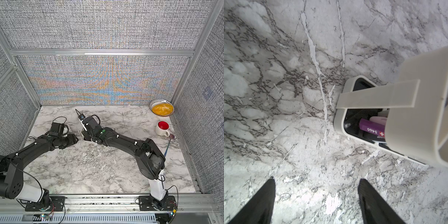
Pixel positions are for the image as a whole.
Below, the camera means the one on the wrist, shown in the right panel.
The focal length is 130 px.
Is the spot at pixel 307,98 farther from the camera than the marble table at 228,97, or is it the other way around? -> Probably the spot at pixel 307,98.
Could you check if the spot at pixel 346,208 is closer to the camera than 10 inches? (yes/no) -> yes
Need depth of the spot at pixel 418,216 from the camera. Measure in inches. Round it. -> Close to 12 inches.
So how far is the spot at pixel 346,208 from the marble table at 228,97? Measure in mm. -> Close to 206 millimeters.
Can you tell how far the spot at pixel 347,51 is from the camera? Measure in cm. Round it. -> The camera is 19 centimeters from the spot at pixel 347,51.
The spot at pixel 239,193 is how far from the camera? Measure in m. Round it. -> Somewhere near 0.11 meters.
